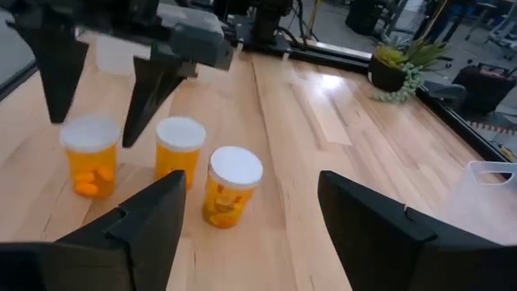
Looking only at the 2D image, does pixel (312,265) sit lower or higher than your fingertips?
lower
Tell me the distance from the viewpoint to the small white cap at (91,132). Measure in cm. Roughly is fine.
24
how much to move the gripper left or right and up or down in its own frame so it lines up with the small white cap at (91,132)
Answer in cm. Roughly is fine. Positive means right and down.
-13, 3
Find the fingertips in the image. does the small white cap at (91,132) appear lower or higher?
higher
